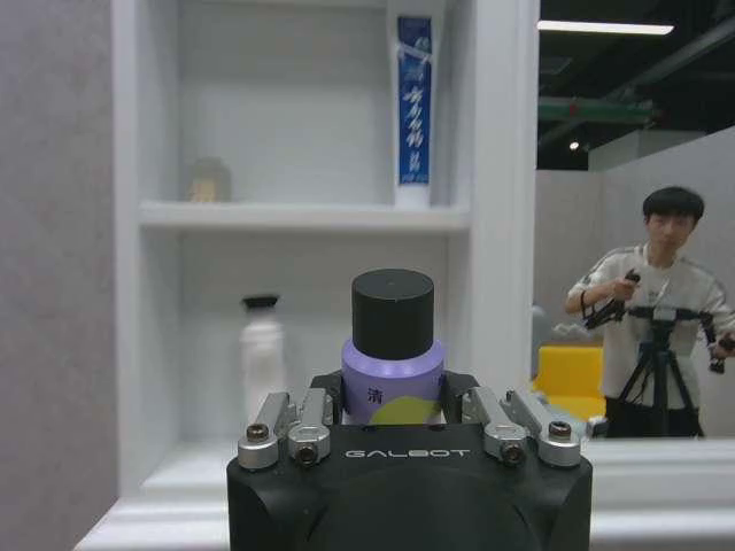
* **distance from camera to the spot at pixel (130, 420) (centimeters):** 34.5
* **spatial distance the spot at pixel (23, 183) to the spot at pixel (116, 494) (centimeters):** 30.8
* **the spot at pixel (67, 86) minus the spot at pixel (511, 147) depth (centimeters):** 7.9
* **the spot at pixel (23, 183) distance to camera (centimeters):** 41.3
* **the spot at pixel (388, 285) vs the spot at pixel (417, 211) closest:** spot at pixel (388, 285)
